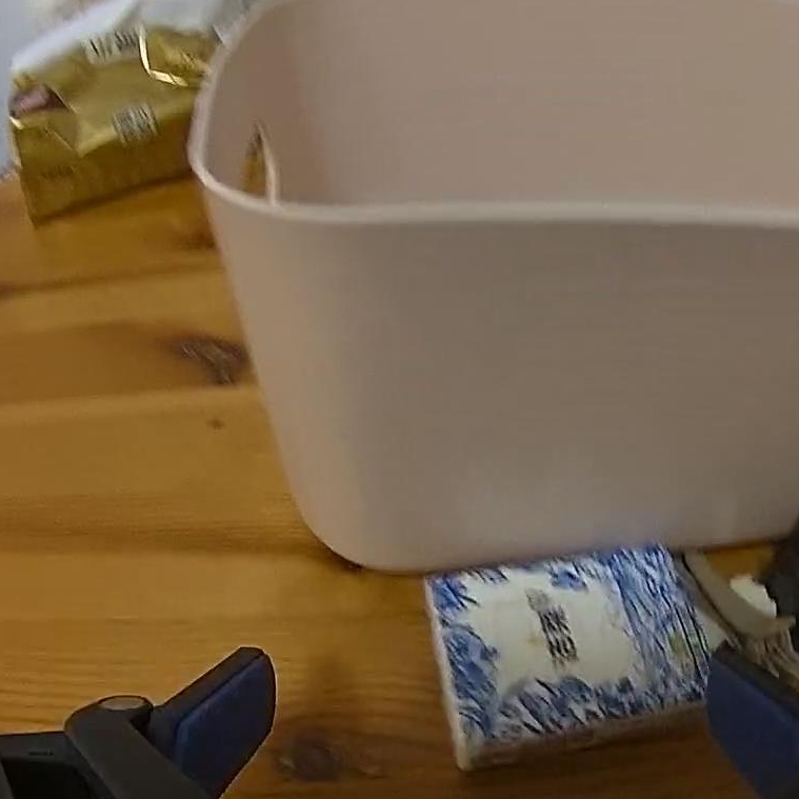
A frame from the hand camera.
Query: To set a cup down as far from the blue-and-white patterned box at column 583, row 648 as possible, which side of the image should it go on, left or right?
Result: left
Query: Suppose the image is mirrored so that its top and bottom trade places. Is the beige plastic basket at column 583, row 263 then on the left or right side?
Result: right
